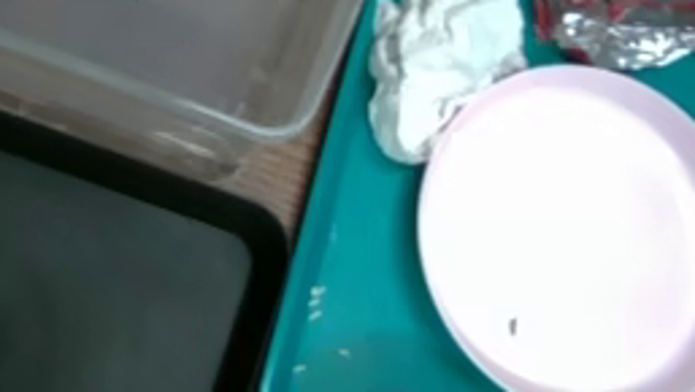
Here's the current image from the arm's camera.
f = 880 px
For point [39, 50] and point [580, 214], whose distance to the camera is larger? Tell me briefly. point [580, 214]
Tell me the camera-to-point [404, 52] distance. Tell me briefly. Looks like 0.465 metres.
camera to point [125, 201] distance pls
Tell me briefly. Around 0.432 metres.
